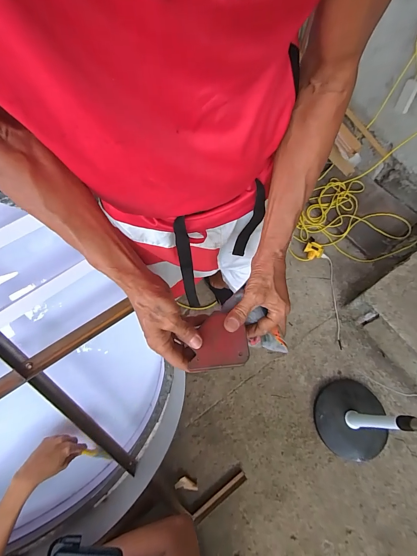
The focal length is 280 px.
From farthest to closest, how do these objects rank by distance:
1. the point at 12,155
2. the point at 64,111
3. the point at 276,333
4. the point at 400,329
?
the point at 400,329, the point at 276,333, the point at 12,155, the point at 64,111

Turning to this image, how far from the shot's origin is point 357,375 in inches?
46.66

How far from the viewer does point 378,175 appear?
153.0cm

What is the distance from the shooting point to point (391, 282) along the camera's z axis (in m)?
1.149

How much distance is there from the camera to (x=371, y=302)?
1.122 m

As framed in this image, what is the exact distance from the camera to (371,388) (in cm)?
115.0

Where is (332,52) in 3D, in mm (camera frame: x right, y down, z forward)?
(123, -224, 282)

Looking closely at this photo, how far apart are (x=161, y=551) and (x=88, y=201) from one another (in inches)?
28.65

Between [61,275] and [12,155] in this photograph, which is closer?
[12,155]

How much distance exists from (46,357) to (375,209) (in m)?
1.643

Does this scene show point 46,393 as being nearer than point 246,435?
Yes

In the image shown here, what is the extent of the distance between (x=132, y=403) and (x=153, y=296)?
1.820 ft

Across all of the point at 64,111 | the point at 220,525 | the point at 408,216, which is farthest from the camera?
the point at 408,216

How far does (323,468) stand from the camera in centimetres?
104.8

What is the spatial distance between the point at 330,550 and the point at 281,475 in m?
0.254

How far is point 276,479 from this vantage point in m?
1.027

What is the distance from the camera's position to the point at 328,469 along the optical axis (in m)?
1.048

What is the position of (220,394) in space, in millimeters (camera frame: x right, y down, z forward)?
(48, 462, 1125)

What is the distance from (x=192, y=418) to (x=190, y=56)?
3.727 ft

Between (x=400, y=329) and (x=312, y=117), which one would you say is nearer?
(x=312, y=117)

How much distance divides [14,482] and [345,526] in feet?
3.439

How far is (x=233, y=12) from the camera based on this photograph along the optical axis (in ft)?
0.568

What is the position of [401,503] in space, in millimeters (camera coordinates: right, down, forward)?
(680, 793, 1002)
